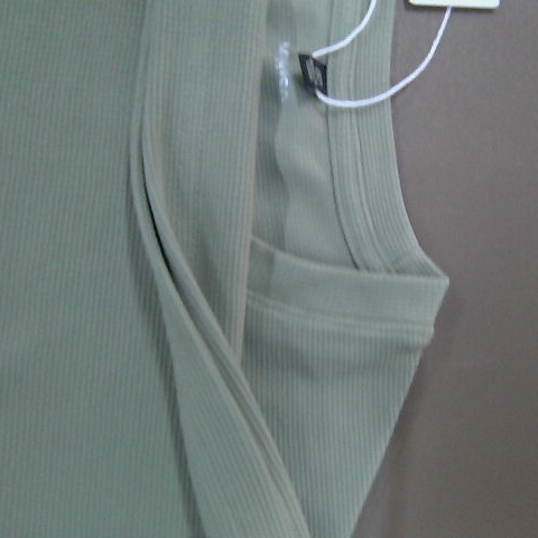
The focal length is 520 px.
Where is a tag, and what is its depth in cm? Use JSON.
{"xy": [312, 67], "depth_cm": 19.7}
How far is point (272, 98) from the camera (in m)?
0.20
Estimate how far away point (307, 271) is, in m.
0.19
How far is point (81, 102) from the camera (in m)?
0.18
